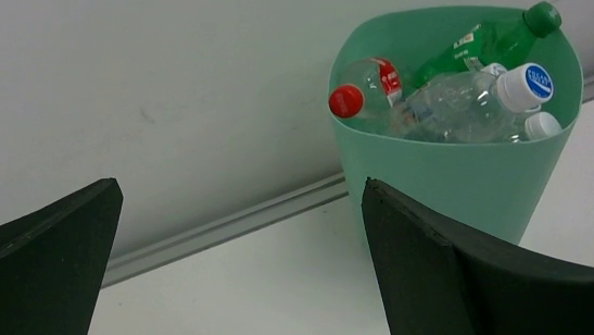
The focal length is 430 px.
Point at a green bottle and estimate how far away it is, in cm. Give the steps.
Pixel: (504, 42)
Edges: (415, 73), (561, 23)
Size in pixels = √((561 − 415)² + (73 − 23)²) = 154 px
Real size ≈ 15.6 cm
Distance = focal length × real size ÷ size in pixels = 430 × 15.6 ÷ 154 = 43.6 cm
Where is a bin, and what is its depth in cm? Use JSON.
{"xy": [487, 185], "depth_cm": 36.4}
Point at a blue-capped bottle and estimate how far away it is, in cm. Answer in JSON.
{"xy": [465, 108], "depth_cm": 34.2}
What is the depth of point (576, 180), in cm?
56.9
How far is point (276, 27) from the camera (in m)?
0.53
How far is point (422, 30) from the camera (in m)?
0.50
